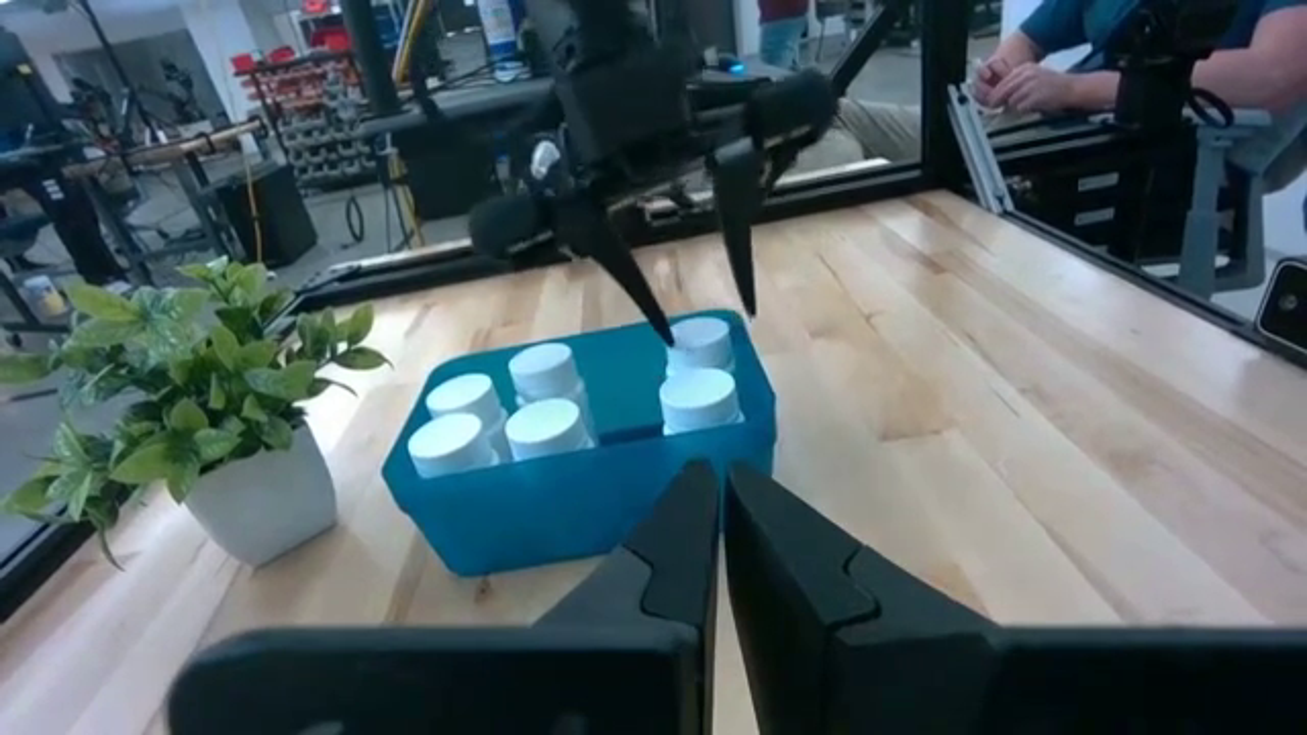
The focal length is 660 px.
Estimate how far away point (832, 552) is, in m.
0.072
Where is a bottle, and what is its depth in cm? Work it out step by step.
Location: (697, 395)
Opposite edges: (661, 405), (736, 392)
Apparent size = √((736 − 661)² + (405 − 392)²) = 76 px
Real size ≈ 3.5 cm
Distance from the camera = focal length × real size / apparent size = 660 × 3.5 / 76 = 30.4 cm
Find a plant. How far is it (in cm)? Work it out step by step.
Location: (207, 368)
Opposite edges: (105, 290), (223, 464)
Apparent size = √((223 − 105)² + (464 − 290)²) = 210 px
Real size ≈ 9.7 cm
Distance from the camera = focal length × real size / apparent size = 660 × 9.7 / 210 = 30.5 cm
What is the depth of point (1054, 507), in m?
0.306
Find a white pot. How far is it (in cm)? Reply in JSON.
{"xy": [260, 501], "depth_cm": 35.2}
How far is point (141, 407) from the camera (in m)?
0.311
